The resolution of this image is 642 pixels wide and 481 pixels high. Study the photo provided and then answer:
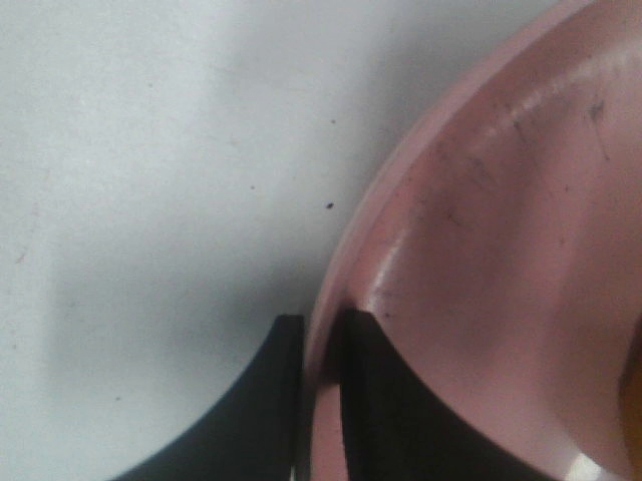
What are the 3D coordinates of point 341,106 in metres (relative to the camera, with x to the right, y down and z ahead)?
(0.005, -0.026, 0.115)

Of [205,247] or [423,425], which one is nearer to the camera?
[423,425]

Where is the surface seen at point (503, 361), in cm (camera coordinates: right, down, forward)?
(4.6, 3.5, 12.7)

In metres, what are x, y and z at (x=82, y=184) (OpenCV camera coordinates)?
(-0.053, -0.008, 0.112)

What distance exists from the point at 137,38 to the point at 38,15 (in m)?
0.02

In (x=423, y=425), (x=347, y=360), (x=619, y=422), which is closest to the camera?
(x=423, y=425)

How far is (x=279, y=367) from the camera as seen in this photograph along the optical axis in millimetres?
90

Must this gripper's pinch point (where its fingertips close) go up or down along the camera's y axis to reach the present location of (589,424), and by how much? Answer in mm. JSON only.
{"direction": "down", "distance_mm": 23}

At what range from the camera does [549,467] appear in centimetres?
13.9

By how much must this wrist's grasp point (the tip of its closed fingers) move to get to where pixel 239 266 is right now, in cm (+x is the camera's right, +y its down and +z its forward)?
(-2.0, -2.0, 0.1)

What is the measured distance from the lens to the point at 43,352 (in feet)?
0.39

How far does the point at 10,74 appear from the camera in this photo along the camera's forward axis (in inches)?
4.10

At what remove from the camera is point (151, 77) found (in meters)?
0.11

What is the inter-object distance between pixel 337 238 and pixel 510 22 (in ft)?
0.21

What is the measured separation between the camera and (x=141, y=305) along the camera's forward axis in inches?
4.74

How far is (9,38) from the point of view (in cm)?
10.2

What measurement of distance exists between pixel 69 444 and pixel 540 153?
0.438 ft

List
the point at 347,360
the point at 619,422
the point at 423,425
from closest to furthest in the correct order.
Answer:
the point at 423,425 → the point at 347,360 → the point at 619,422

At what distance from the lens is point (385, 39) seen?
0.368 ft

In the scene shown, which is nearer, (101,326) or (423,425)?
(423,425)

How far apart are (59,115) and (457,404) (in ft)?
0.38

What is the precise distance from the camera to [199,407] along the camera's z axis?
0.13 meters

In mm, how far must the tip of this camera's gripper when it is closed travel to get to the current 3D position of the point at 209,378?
31

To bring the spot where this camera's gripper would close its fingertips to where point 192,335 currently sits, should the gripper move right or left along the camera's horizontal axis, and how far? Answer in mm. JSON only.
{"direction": "left", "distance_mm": 32}

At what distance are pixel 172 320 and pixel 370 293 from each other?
4.9 cm

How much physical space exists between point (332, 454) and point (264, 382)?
4.7 centimetres
